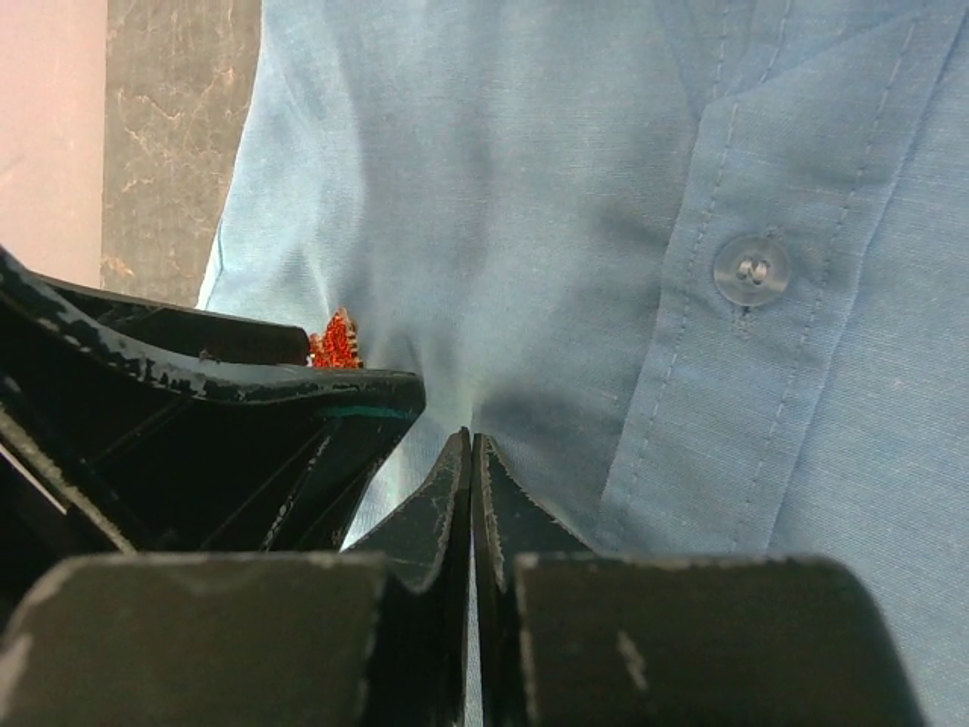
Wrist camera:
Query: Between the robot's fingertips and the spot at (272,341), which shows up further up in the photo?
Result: the spot at (272,341)
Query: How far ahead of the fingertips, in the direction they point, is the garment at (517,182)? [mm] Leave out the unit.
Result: 33
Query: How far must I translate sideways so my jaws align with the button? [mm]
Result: right by 47
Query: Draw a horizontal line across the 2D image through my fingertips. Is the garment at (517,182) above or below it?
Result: above
